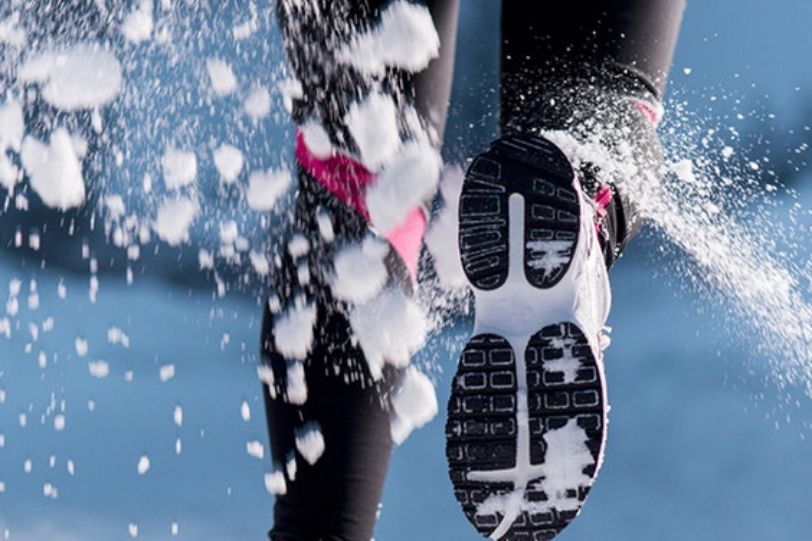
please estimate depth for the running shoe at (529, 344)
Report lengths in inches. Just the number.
50.0
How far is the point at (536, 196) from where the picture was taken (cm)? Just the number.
126.0
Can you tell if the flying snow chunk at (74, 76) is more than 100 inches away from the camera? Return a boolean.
false
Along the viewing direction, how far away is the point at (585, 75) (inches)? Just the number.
51.3
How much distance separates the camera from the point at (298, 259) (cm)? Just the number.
139.9
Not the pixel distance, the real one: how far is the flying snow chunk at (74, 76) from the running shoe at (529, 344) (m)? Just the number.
0.398
